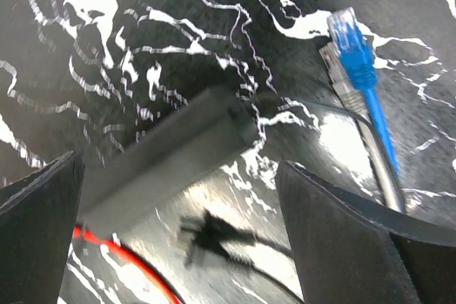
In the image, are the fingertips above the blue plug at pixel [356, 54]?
No.
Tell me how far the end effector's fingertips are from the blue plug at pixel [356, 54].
12.1 cm.
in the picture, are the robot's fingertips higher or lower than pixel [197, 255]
Higher.
